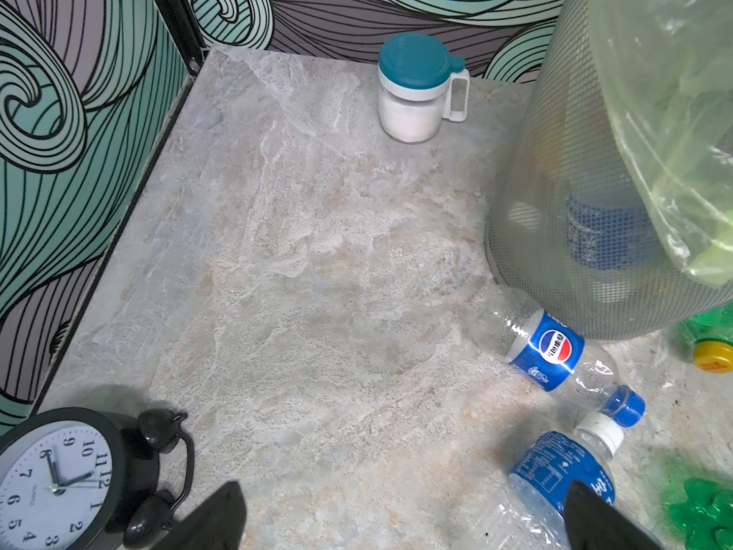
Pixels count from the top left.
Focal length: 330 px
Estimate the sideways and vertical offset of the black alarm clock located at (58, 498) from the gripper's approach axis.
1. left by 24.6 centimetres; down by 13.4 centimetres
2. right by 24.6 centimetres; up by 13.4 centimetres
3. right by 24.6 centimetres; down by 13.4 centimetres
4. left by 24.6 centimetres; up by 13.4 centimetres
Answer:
1.
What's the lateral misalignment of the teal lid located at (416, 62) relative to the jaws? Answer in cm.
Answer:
Right by 1.9 centimetres.
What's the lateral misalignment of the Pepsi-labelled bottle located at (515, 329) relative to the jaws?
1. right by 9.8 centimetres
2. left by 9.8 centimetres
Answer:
1.
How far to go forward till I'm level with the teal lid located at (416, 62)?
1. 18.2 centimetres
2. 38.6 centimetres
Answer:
2.
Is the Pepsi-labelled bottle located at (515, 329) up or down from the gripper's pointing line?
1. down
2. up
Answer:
1.
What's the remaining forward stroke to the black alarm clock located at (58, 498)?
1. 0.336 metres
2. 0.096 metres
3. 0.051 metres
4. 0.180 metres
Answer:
2.
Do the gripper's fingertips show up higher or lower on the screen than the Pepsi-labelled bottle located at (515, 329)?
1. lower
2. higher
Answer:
1.
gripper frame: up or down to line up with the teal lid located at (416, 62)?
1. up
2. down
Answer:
1.
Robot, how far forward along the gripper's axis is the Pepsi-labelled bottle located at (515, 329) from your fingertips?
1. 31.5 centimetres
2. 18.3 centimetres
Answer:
2.
